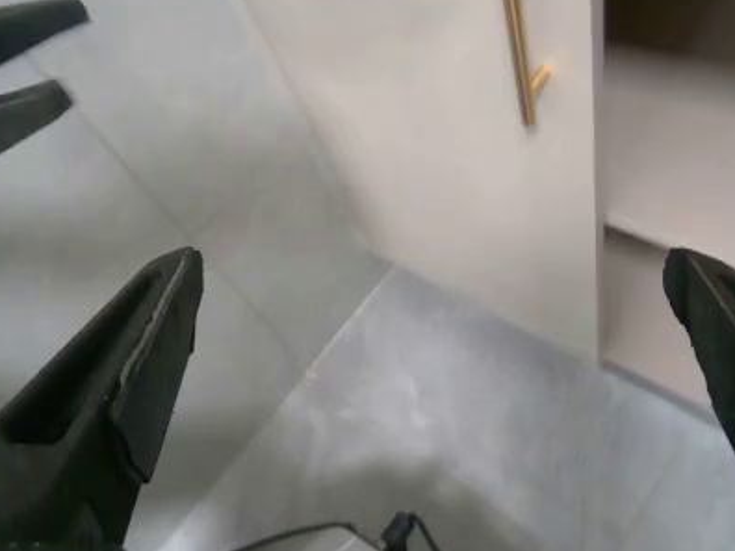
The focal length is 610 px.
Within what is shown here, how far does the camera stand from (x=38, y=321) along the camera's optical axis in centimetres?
66.7

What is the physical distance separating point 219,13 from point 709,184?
1.702 feet

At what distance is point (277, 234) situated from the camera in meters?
0.820

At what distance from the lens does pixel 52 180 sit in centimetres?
59.6

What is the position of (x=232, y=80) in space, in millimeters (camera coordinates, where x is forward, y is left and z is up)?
(669, 146, 213)

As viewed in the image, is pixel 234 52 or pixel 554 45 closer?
pixel 554 45

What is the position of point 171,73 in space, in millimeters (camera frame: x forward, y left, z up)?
(623, 198, 205)

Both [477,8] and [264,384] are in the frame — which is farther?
[264,384]

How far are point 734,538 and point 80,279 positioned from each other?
824 mm

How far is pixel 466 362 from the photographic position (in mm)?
985

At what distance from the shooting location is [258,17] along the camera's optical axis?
2.068 ft

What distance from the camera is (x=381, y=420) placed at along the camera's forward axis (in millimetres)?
994

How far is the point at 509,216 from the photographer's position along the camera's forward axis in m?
0.559

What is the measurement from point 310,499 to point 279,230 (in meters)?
0.449

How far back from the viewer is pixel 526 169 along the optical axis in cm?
48.4

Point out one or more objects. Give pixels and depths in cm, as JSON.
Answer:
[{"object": "grey floor tiles", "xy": [414, 409], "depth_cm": 98.1}]

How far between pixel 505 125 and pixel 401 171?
21.1cm

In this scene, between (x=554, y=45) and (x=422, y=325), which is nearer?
(x=554, y=45)
